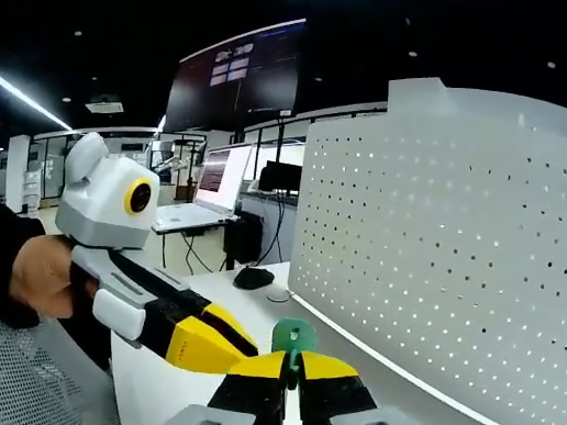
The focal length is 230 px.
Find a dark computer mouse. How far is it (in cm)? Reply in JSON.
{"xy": [252, 278], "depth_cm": 54.7}
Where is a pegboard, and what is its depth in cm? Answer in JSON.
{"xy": [445, 248], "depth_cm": 23.9}
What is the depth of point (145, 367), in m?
0.24
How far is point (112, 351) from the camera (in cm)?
24.6
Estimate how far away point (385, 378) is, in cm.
28.2
